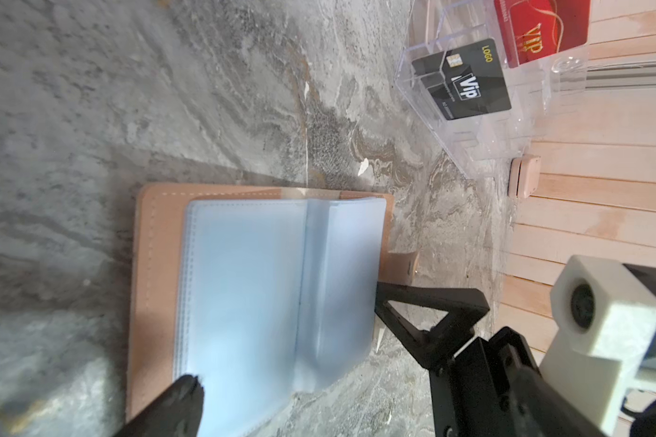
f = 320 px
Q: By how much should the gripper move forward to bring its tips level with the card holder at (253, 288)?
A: The forward offset of the card holder at (253, 288) from the gripper's fingertips along the tool axis is 39 mm.
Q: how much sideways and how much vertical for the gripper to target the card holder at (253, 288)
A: To center the card holder at (253, 288) on the tool axis, the gripper moves 42 mm to the left and 2 mm up.
